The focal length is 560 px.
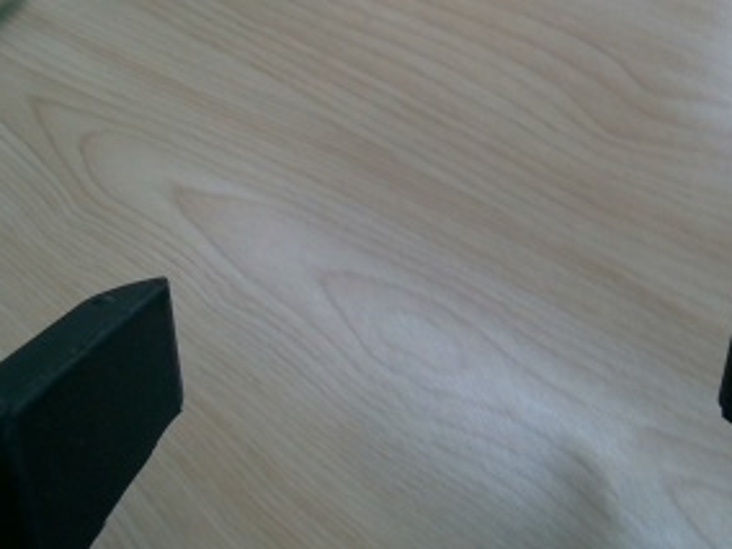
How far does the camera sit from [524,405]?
13.8 cm

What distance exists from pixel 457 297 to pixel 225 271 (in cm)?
6.6

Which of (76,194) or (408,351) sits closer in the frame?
(408,351)

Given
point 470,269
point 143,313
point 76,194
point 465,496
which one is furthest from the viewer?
point 76,194

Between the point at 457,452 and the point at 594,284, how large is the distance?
60 millimetres

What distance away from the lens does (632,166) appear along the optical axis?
17.0 centimetres

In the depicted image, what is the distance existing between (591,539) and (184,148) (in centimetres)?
16.1

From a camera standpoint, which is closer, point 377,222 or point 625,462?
point 625,462

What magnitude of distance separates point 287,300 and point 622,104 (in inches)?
5.06

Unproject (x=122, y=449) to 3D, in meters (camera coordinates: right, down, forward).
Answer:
(-0.032, 0.023, 0.076)

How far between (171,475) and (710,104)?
19.8 centimetres

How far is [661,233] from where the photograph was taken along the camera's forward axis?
0.16 meters

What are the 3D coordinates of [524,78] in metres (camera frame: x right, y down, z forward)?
(0.056, -0.069, 0.192)

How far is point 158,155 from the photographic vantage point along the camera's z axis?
184mm

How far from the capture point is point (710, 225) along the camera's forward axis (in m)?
0.16

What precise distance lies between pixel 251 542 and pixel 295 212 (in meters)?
0.09

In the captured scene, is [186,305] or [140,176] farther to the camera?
[140,176]

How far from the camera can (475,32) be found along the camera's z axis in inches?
8.09

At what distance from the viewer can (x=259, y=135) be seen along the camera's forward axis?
0.610 ft

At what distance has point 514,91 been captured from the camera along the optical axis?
189mm

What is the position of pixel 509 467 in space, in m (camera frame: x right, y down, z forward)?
(0.034, 0.046, 0.132)

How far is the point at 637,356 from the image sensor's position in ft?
0.47

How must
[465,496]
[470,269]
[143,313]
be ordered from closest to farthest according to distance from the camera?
[143,313] < [465,496] < [470,269]
